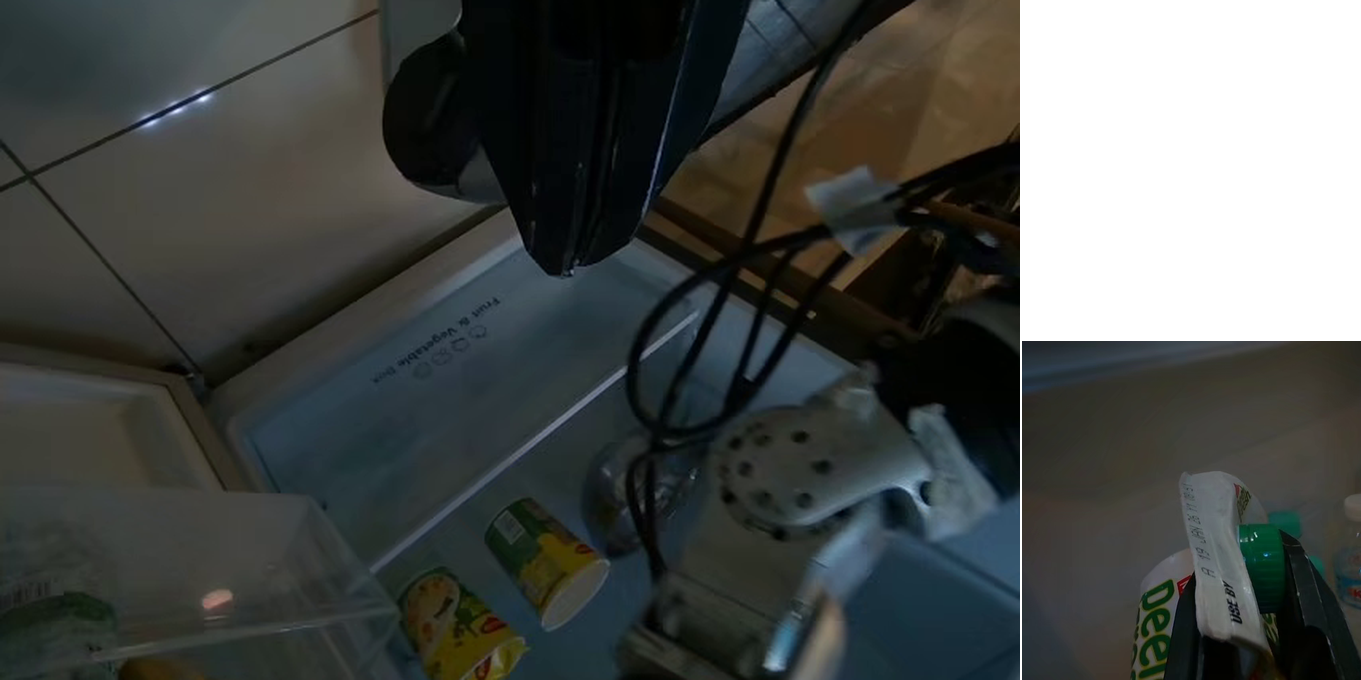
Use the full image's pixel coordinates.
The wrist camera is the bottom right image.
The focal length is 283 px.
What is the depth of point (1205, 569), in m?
0.07
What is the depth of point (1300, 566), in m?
0.07
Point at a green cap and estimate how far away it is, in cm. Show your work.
Position in the image: (1261, 565)
Opposite edges: (1258, 524), (1272, 612)
Size in pixels = sqrt((1272 - 1258)**2 + (612 - 524)**2) = 89 px
Actual size ~ 2.6 cm
Depth = focal length * actual size / size in pixels = 283 * 2.6 / 89 = 8.3 cm
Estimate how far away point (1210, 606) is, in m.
0.06
